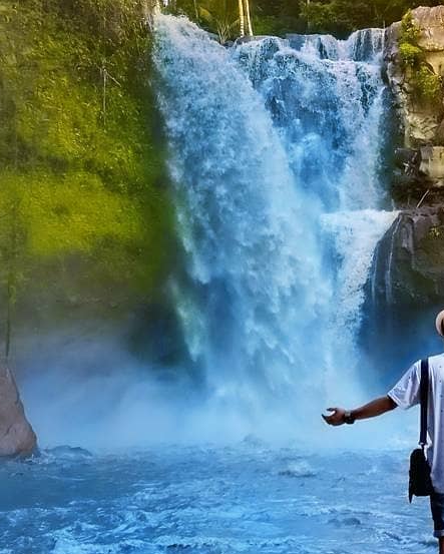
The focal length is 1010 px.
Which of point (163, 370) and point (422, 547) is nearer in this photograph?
point (422, 547)

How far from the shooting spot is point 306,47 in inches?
780

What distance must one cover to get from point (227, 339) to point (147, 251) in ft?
6.76

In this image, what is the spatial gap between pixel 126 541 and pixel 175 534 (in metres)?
0.47

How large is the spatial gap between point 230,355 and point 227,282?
127 centimetres

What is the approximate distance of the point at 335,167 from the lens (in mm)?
18694

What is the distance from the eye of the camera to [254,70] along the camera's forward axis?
19.0 metres

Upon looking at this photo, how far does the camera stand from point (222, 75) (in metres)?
18.6

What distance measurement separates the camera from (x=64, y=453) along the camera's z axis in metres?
15.2

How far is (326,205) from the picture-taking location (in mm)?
18503

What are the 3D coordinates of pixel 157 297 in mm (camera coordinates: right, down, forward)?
(-1105, 322, 18213)

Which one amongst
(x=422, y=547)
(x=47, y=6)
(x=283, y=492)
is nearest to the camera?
(x=422, y=547)

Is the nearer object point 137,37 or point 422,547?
point 422,547

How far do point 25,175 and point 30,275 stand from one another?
1.66 meters

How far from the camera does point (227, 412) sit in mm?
17709

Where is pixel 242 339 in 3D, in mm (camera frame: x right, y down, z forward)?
(363, 1048, 17887)

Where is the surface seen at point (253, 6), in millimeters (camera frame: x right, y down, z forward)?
(1128, -10314, 37889)

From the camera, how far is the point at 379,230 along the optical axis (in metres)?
17.2

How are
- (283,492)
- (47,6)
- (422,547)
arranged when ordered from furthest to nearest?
(47,6), (283,492), (422,547)

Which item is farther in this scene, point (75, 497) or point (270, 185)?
point (270, 185)

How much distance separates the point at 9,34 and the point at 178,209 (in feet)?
13.9

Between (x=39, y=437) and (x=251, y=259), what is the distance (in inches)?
177

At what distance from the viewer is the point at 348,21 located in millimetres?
31475
